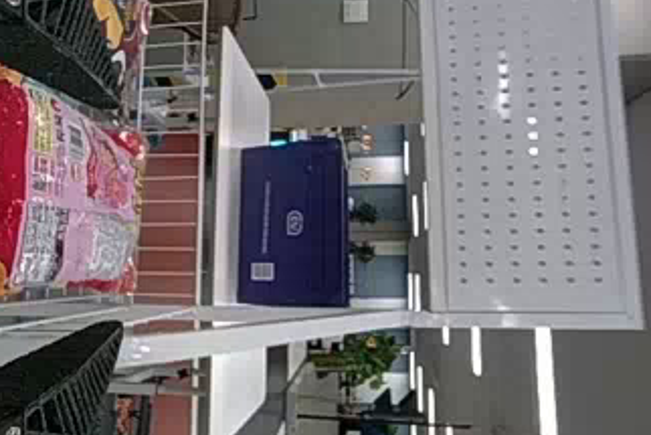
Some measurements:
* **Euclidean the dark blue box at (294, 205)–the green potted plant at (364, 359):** 319.5 inches
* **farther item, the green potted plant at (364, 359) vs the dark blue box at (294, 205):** The green potted plant
